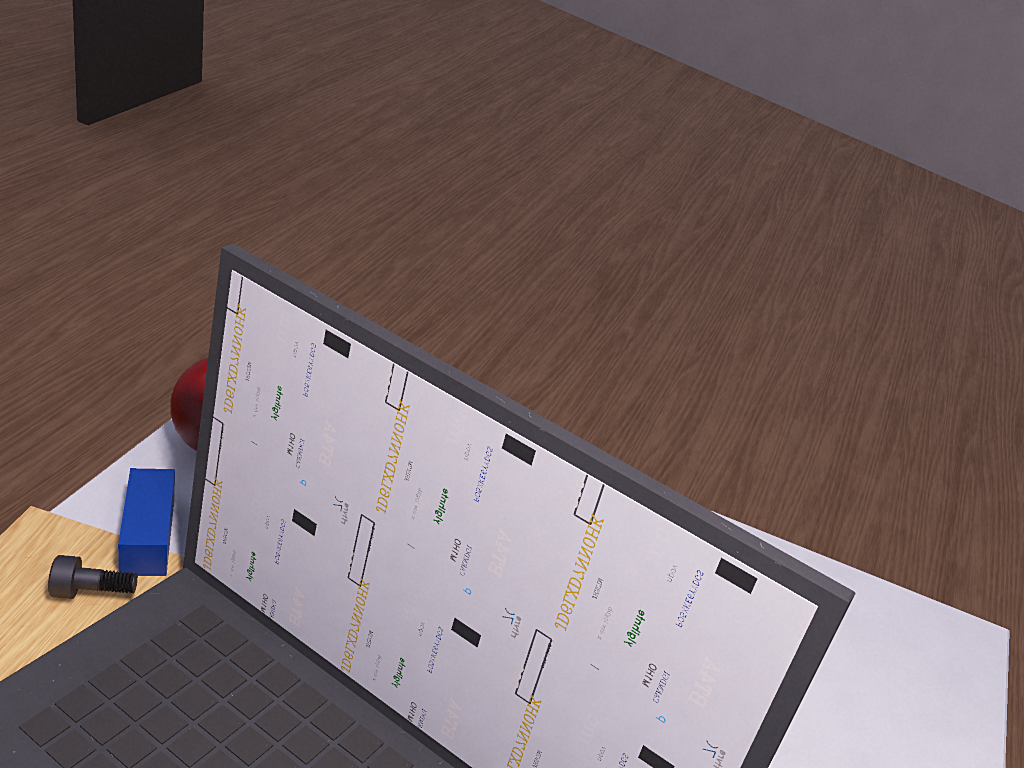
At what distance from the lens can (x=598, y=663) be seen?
0.47 meters

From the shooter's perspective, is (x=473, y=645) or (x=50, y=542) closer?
(x=473, y=645)

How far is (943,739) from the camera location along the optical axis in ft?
2.08

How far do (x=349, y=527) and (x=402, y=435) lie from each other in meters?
0.07

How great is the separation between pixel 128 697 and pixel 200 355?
139.7 centimetres

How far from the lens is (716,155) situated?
3142 mm

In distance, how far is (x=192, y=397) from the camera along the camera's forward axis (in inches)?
26.88

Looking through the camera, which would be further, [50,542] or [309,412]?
[50,542]

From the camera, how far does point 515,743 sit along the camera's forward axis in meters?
0.51

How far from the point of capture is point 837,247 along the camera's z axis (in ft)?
9.04

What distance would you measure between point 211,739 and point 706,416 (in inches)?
61.52

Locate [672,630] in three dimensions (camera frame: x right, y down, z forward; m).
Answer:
(0.065, 0.099, 0.445)

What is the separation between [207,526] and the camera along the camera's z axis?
1.959 ft

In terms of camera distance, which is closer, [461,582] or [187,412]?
[461,582]

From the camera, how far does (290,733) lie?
1.778ft

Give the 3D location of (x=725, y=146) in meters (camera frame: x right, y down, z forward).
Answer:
(0.621, -0.691, 3.218)

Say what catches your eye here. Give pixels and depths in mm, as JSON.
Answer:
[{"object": "bolt", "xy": [80, 577], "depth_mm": 595}]

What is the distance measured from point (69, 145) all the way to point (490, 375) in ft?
3.83
